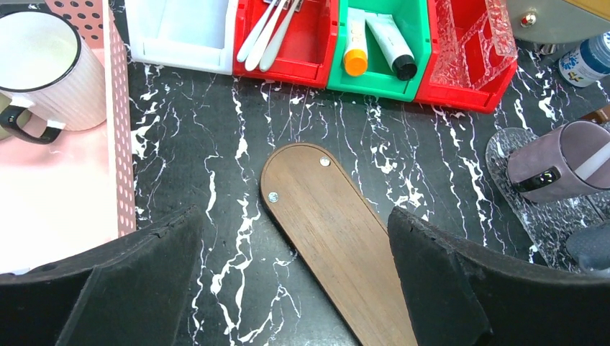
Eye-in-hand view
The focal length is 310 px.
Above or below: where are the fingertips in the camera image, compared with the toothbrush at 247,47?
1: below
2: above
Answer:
1
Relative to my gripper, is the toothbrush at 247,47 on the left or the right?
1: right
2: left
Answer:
2
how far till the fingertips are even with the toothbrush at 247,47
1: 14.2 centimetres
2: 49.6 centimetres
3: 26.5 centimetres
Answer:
3
